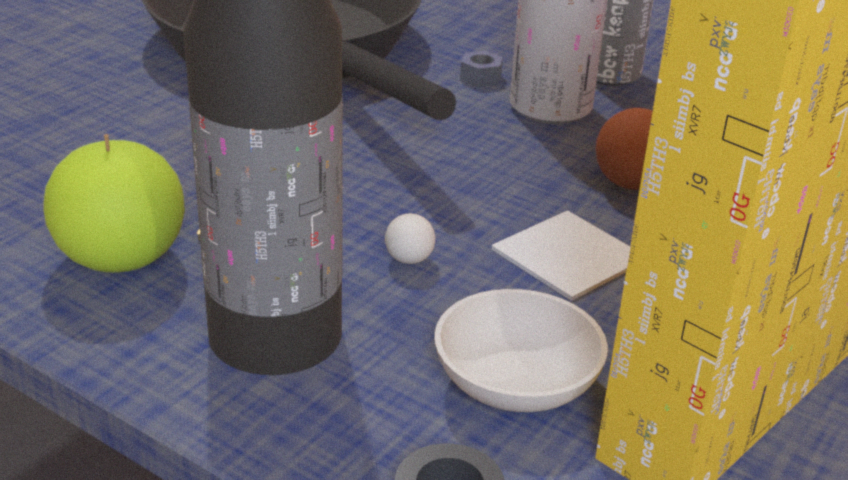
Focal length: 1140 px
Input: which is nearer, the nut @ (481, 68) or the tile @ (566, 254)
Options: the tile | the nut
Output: the tile
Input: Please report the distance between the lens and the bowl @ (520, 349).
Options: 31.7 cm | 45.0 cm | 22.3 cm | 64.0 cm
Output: 64.0 cm
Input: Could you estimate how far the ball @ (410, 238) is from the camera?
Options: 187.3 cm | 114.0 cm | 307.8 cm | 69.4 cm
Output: 69.4 cm
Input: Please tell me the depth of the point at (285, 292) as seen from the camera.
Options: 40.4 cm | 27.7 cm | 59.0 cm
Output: 59.0 cm
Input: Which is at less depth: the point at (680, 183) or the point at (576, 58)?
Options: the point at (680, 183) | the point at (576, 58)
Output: the point at (680, 183)
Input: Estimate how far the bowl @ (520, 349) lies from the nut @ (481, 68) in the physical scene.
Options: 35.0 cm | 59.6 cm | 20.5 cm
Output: 35.0 cm
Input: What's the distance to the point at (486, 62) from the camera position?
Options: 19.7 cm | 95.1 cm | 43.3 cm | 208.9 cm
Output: 95.1 cm
